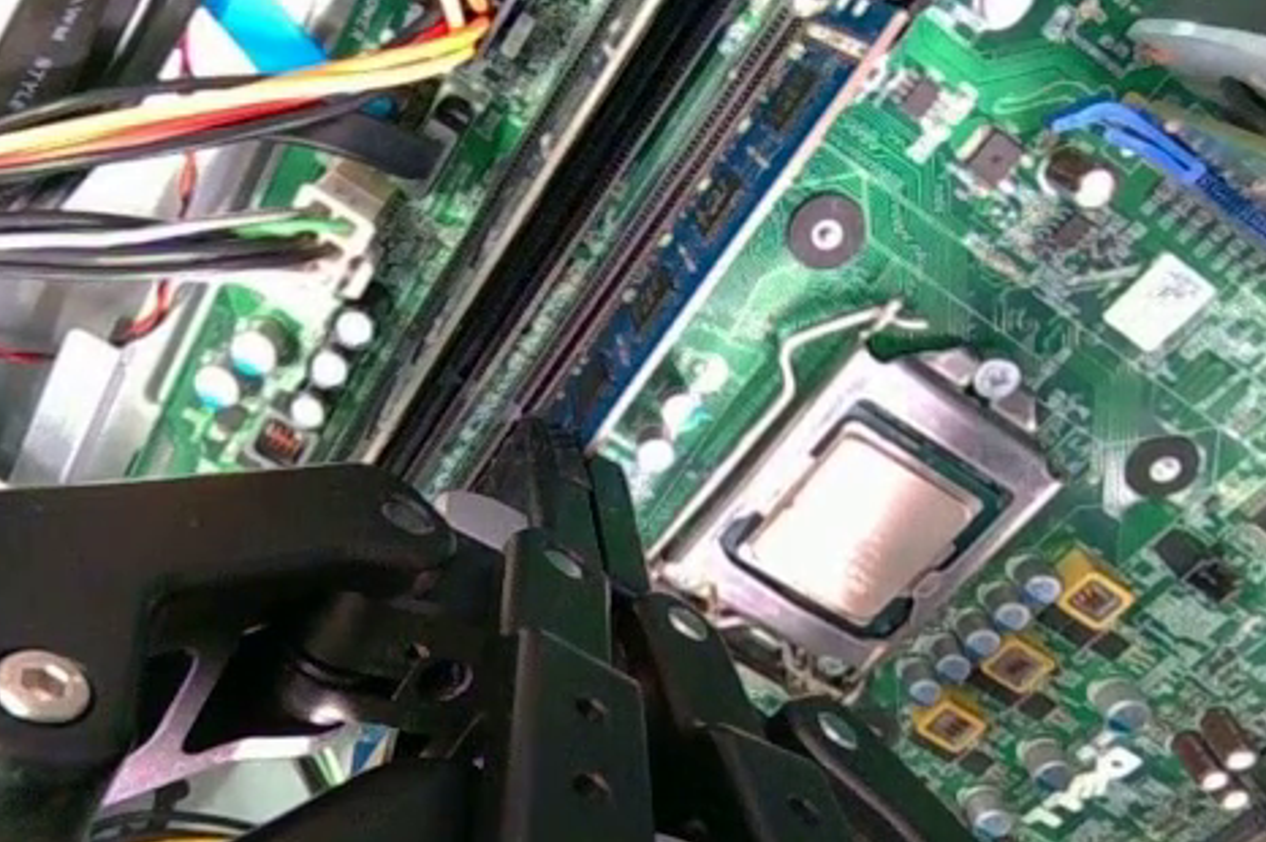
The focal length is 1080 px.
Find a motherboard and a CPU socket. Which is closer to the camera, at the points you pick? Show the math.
Motherboard: pixel (916, 243), depth ≈ 17.0 cm
CPU socket: pixel (848, 522), depth ≈ 19.2 cm
Comparison: 17.0 < 19.2
Answer: motherboard
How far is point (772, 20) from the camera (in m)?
0.152
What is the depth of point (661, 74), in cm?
15.8
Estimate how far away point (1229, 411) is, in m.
0.180
